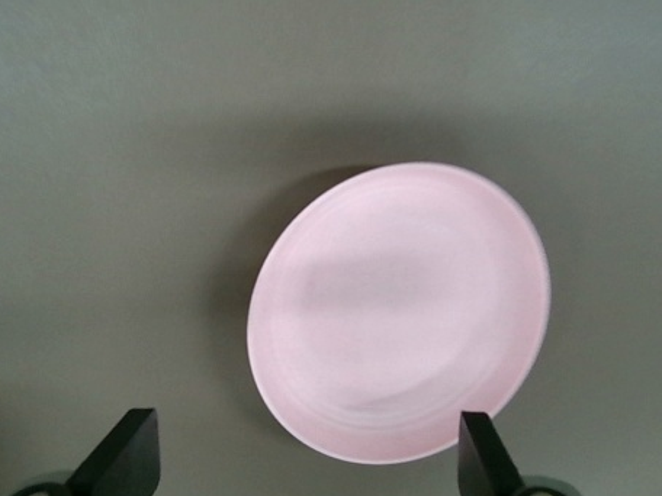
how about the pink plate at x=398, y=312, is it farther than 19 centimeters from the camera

Yes

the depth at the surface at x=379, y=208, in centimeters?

Its depth is about 34.8 centimeters.

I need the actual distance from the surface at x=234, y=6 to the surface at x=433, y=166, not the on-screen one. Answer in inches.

Approximately 5.7 inches.

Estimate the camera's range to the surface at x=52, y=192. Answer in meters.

I'd estimate 0.309 meters.

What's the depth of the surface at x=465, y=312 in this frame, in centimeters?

It's roughly 38.3 centimeters from the lens.

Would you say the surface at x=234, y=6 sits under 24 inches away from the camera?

Yes

